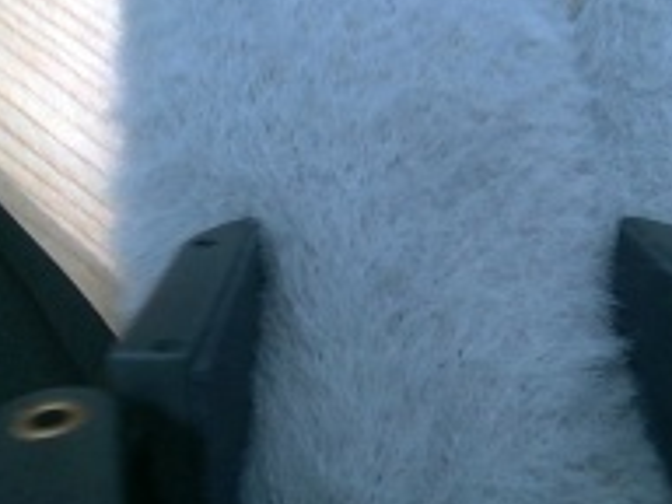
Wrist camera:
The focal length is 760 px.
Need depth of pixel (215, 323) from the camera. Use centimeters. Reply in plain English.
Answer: Pixel (215, 323) is at a depth of 7.4 centimeters.
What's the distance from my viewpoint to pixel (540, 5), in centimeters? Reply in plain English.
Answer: The range from the camera to pixel (540, 5) is 10.8 centimeters.
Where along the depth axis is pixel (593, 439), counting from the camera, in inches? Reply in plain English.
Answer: Pixel (593, 439) appears at a camera distance of 3.4 inches.
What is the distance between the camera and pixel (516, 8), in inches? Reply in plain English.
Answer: From the lens, pixel (516, 8) is about 4.3 inches away.
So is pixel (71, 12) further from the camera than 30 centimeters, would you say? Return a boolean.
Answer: False
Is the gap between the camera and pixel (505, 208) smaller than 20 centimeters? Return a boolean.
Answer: True
